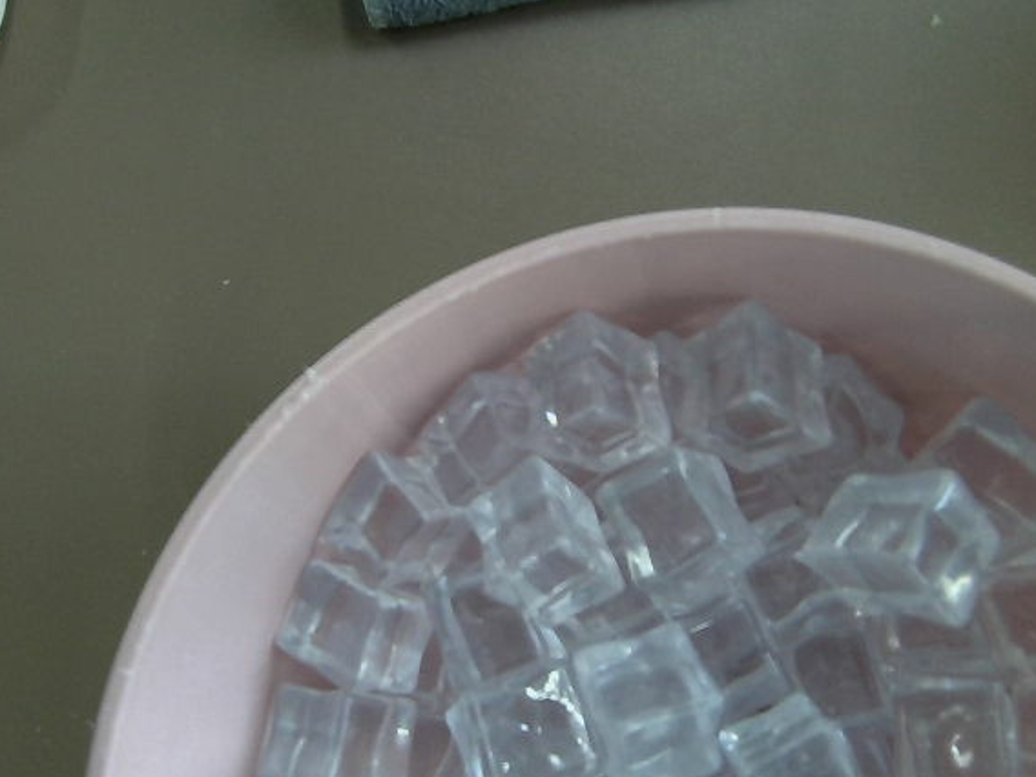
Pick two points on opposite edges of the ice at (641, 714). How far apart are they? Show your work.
Physical size ~ 2.5 cm
Edges: (596, 729), (717, 691)
Size in the image = sqrt((717 - 596)**2 + (729 - 691)**2) = 127 px
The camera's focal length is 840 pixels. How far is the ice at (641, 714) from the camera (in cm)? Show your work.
Depth = focal length * physical size / size in the image = 840 * 2.5 / 127 = 16.5 cm
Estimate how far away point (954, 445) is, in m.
0.16
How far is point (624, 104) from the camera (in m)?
0.24
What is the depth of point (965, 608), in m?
0.16
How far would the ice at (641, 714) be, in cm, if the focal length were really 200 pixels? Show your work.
Depth = focal length * physical size / size in the image = 200 * 2.5 / 127 = 3.9 cm
